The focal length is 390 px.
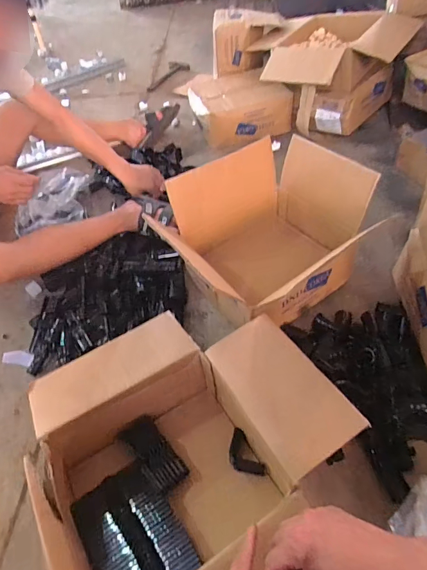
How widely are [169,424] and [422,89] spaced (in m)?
1.375

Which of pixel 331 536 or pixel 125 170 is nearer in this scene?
pixel 331 536

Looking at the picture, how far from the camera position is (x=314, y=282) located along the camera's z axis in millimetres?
865

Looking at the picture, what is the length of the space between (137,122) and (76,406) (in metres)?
1.159

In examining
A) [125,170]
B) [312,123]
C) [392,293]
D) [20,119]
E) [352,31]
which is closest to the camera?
[392,293]

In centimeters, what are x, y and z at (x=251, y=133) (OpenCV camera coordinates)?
(14.3, -57.6, 149.7)

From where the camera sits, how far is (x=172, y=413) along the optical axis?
2.514 feet

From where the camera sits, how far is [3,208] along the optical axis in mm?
1195

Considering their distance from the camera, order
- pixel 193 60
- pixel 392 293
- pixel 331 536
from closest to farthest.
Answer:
pixel 331 536 → pixel 392 293 → pixel 193 60

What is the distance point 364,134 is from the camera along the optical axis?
155.8cm

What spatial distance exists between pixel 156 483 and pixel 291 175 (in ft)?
2.526

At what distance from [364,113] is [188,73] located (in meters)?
1.069

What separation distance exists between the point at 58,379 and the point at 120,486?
218mm

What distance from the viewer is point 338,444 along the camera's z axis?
567 millimetres

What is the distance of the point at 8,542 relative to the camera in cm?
65.1

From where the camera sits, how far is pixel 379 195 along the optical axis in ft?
4.373

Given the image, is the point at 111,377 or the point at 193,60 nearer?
the point at 111,377

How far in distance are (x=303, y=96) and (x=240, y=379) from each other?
1.185 meters

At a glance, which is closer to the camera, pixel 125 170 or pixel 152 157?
pixel 125 170

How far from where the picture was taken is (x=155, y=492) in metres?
0.653

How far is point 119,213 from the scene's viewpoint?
1.038 m

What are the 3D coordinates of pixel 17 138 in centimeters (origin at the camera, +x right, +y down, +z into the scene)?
(-65.5, -48.7, 131.1)

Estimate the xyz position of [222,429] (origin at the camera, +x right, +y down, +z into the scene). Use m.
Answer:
(0.016, 0.270, 0.735)
